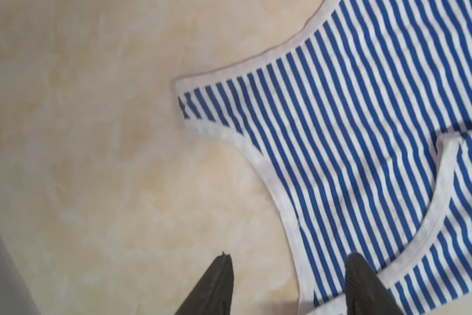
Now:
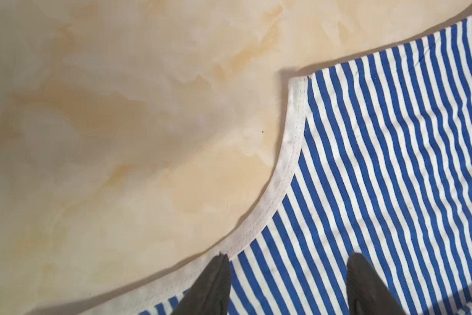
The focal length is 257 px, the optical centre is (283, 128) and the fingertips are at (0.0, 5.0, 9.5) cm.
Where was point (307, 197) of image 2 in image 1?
[360, 1]
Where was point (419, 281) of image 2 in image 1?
[470, 86]
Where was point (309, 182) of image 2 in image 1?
out of view
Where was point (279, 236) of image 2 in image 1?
[336, 29]
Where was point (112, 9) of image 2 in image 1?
out of view
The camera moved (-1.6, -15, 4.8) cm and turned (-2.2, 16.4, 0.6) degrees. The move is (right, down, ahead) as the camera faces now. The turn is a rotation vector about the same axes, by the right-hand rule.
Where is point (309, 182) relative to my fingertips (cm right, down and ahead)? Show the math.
Same point in image 1: out of view, so can't triangulate
Estimated depth ≈ 17.1 cm
Right of the camera ≈ 1.7 cm
Down from the camera ≈ 3.3 cm
From the fingertips = (right, down, depth) - fingertips = (1.7, 3.3, 17.1) - (0.0, 5.0, 9.5) = (1.7, -1.7, 7.6) cm
Between the fingers? no
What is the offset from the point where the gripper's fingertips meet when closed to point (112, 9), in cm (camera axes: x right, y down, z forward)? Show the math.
Same point in image 1: out of view, so can't triangulate
Estimated depth ≈ 14.2 cm
Right of the camera ≈ -9.5 cm
Down from the camera ≈ -6.2 cm
From the fingertips = (right, down, depth) - fingertips = (-9.5, -6.2, 14.2) - (0.0, 5.0, 9.5) = (-9.5, -11.2, 4.7) cm
Between the fingers? no
